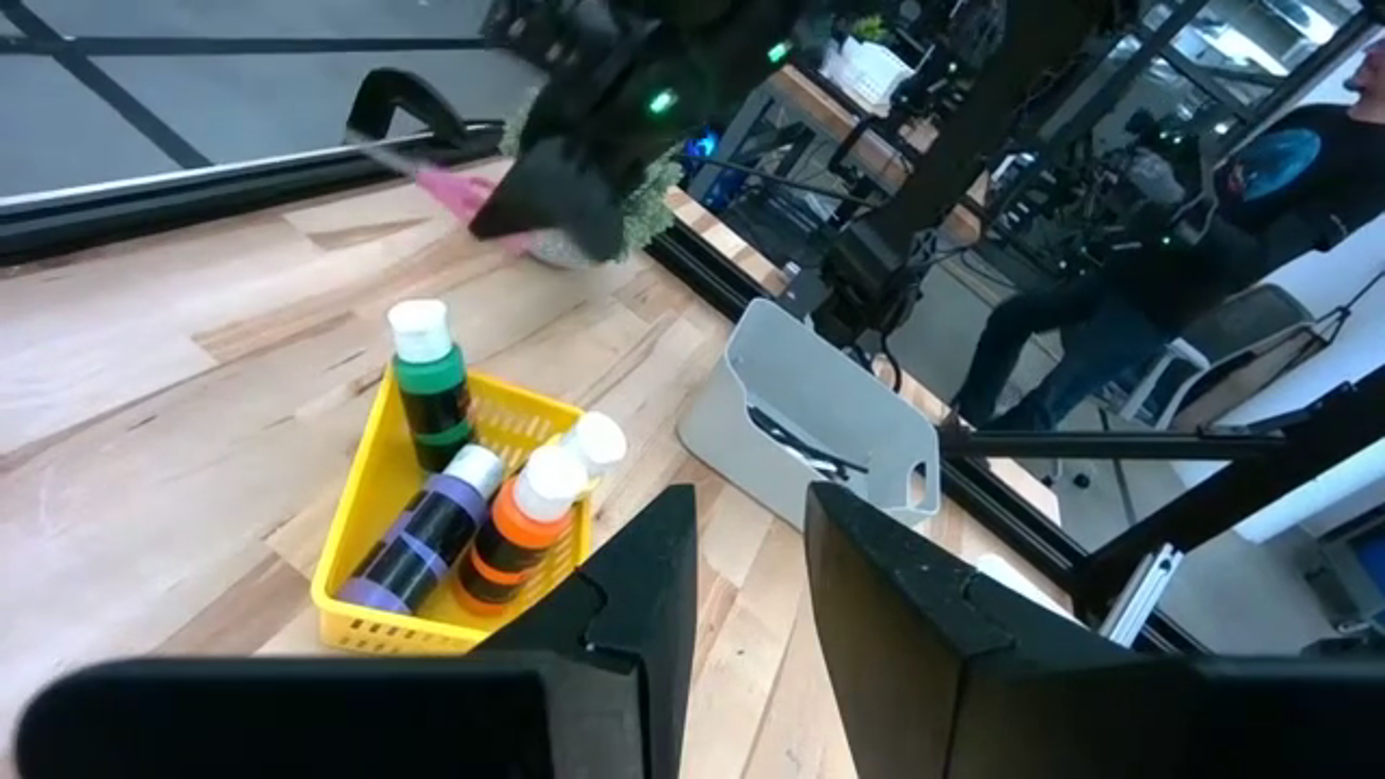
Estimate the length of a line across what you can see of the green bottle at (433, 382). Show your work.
Physical span ≈ 3.0 cm
Opposite edges: (401, 391), (464, 375)
Apparent span = √((464 − 401)² + (391 − 375)²) = 65 px
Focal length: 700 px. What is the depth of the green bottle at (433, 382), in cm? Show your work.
Depth = focal length × physical span / apparent span = 700 × 3.0 / 65 = 32.3 cm
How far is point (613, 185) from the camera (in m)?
0.324
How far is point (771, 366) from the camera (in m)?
0.618
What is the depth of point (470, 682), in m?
0.035
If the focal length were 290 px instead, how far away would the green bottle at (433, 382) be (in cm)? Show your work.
Depth = focal length × physical span / apparent span = 290 × 3.0 / 65 = 13.4 cm
